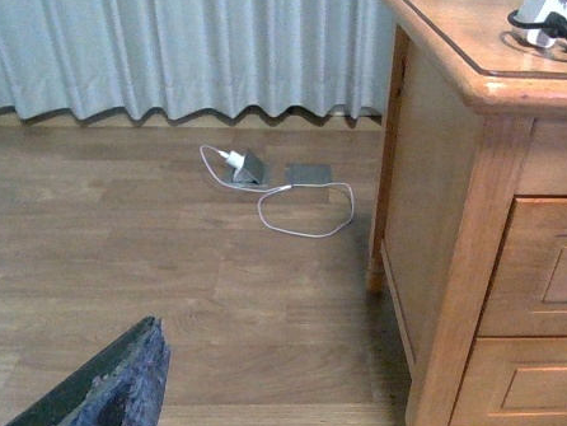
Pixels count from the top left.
Query: What depth would a depth sensor at the camera report for point <312, 87> in meters?
Result: 1.587 meters.
Query: What is the distance between the camera and the charger at <539, 10> in meters?
Result: 0.372 meters.
Query: So how far is point <312, 87> from point <554, 202> in meters?
Result: 1.271 meters.
Query: Of the two, point <65, 402> and point <430, 274>, which is closest to the camera?
Result: Point <65, 402>.
